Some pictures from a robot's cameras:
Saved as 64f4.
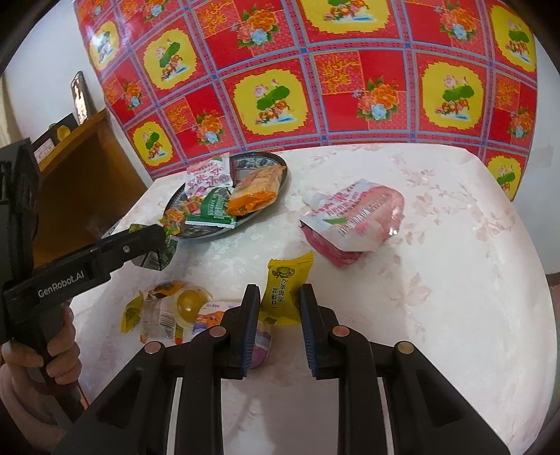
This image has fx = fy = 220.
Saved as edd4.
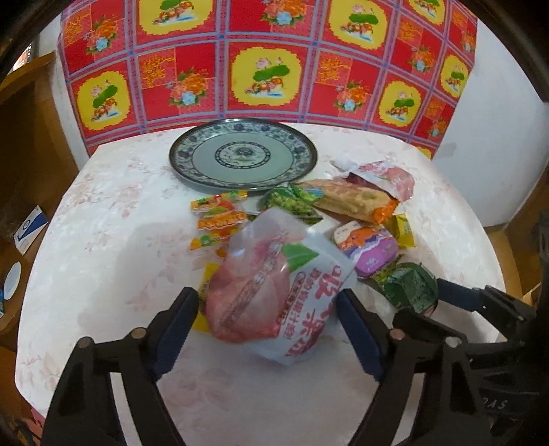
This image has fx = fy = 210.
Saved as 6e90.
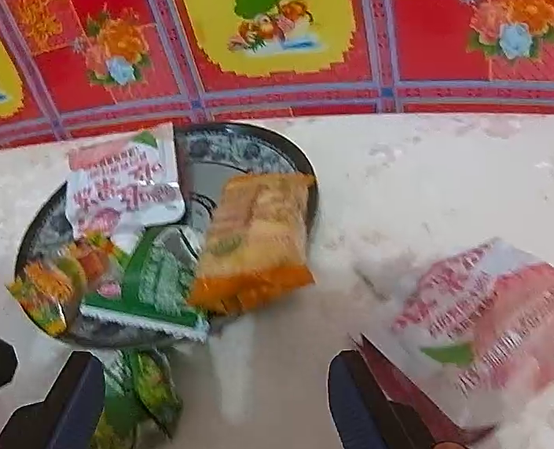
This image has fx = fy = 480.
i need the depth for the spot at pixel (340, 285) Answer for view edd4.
106 millimeters
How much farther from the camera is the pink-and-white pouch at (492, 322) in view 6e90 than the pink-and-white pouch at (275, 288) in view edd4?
57 millimeters
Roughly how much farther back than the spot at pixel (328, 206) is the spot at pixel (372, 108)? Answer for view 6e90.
79 millimeters
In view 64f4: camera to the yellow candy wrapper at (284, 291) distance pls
116 millimeters
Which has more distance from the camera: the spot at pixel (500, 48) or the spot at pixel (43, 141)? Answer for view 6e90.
The spot at pixel (43, 141)
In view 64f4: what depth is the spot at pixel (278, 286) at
117 millimeters
